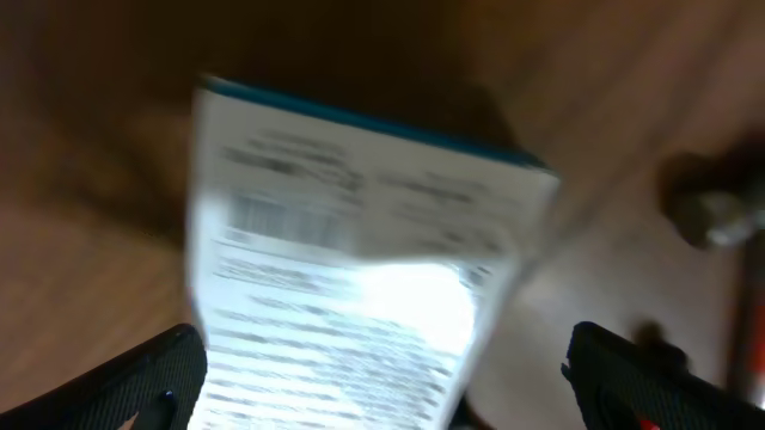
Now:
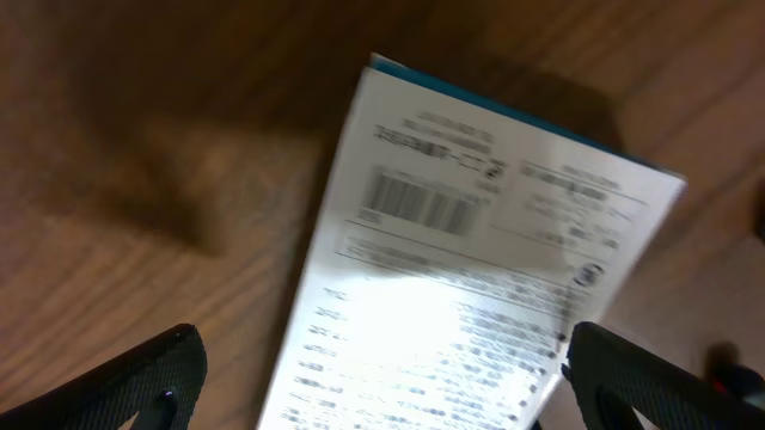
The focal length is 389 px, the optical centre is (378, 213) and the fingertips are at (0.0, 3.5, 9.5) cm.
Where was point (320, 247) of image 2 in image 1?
[198, 269]
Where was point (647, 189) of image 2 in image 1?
[519, 189]
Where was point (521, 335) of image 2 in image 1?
[420, 340]
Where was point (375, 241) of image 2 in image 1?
[250, 260]
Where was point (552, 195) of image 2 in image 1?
[420, 202]
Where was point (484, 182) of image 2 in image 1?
[346, 195]
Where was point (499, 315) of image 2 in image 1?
[392, 323]
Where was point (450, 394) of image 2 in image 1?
[359, 399]
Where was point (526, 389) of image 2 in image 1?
[435, 391]
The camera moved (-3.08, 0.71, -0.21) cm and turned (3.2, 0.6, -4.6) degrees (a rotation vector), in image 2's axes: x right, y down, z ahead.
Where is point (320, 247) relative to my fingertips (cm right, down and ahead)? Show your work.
In image 1: (198, 269)
Lens distortion: small
Corrected for the turn = (198, 269) rotated by (-3.2, -0.6, 4.6) degrees = (187, 277)
Shift in x = 187 - 320 = -133 px
Pixels from centre = 187 - 378 = -191 px
Depth = (focal length * move right - pixels from centre * move ahead) / shift = (389 * (-3.08) - (-191) * (-0.21)) / (-133) = (-1198.12 - 40.11) / (-133) = -1238.23 / (-133) = 9.3 cm
Right of the camera = (x - centre x) * depth / focal length = (320 - 378) * 9.3 / 389 = -1.4 cm
Down from the camera = (y - centre y) * depth / focal length = (247 - 213) * 9.3 / 389 = 0.8 cm
Offset = (right, down, depth) - fingertips = (-1.4, 0.8, 9.3) - (0.0, 3.5, 9.5) = (-1.4, -2.7, -0.2) cm
Would closing now pinch that exact spot? no
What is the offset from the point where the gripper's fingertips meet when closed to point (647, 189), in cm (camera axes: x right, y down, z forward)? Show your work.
In image 1: (519, 189)
Lens distortion: small
Corrected for the turn = (519, 189) rotated by (-3.2, -0.6, 4.6) degrees = (515, 222)
Shift in x = 515 - 647 = -132 px
Pixels from centre = 515 - 378 = 137 px
Depth = (focal length * move right - pixels from centre * move ahead) / shift = (389 * (-3.08) - 137 * (-0.21)) / (-132) = (-1198.12 - (-28.77)) / (-132) = -1169.35 / (-132) = 8.9 cm
Right of the camera = (x - centre x) * depth / focal length = (647 - 378) * 8.9 / 389 = 6.2 cm
Down from the camera = (y - centre y) * depth / focal length = (189 - 213) * 8.9 / 389 = -0.5 cm
Offset = (right, down, depth) - fingertips = (6.2, -0.5, 8.9) - (0.0, 3.5, 9.5) = (6.2, -4.0, -0.6) cm
Would closing now pinch that exact spot? no
